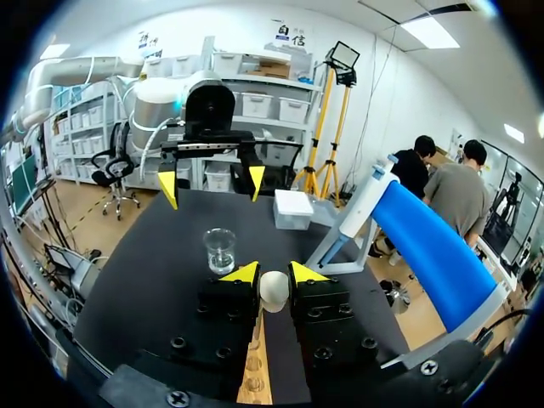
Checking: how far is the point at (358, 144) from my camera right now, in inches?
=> The depth is 88.7 in.
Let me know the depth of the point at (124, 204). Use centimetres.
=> Around 156.4 cm.
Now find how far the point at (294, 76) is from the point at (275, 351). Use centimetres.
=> My estimate is 235.0 cm.
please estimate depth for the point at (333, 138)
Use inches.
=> 85.2 in or so.
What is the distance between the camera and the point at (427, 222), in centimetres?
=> Its depth is about 15.7 cm.
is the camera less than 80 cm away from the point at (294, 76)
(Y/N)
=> N.
